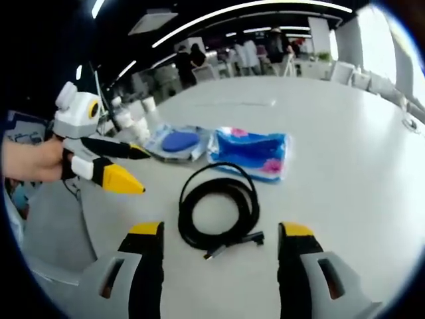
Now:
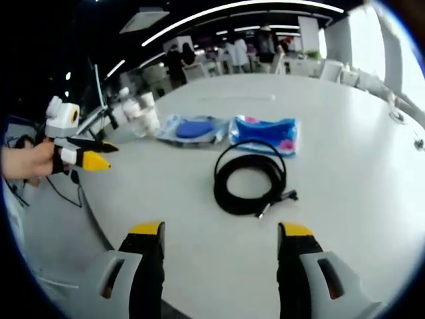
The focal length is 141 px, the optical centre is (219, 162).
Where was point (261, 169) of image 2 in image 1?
[232, 198]
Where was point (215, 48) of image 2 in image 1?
[227, 50]
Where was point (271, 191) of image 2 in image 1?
[235, 227]
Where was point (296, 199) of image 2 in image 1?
[262, 243]
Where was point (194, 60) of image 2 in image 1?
[204, 62]
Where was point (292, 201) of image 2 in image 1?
[259, 242]
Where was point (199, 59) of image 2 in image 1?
[211, 60]
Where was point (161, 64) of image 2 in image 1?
[173, 65]
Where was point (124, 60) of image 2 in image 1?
[135, 61]
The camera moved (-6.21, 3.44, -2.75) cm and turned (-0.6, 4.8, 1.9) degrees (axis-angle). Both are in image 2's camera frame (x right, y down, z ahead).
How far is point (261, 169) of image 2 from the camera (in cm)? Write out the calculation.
Same point in image 1: (232, 198)
Lens distortion: small
With the camera's turn undone = (232, 198) rotated by (0.6, -4.8, -1.9) degrees = (221, 196)
Disparity in x = 221 - 261 = -40 px
Pixels from centre = 221 - 219 = 2 px
Depth = (focal length * move right - pixels from centre * move ahead) / disparity = (141 * (-6.21) - 2 * (-2.75)) / (-40) = (-875.61 - (-5.5)) / (-40) = -870.11 / (-40) = 21.8 cm
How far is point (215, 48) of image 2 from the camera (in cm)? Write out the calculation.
Same point in image 1: (227, 50)
Lens distortion: too large to triangulate
Depth: about 263.5 cm
